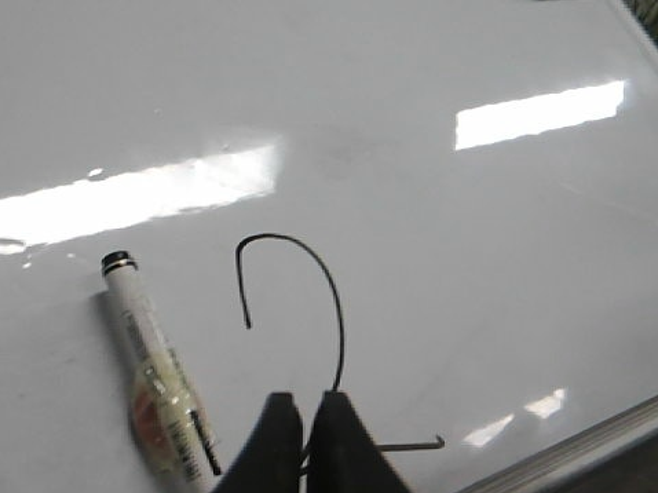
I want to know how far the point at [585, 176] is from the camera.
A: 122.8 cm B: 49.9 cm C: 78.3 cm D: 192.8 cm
B: 49.9 cm
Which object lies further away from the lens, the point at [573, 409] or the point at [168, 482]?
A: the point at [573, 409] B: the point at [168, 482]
A: the point at [573, 409]
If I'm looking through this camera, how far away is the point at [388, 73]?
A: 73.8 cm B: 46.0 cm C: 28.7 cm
B: 46.0 cm
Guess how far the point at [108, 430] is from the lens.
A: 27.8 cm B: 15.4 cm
A: 27.8 cm
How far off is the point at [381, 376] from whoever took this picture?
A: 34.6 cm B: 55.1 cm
A: 34.6 cm
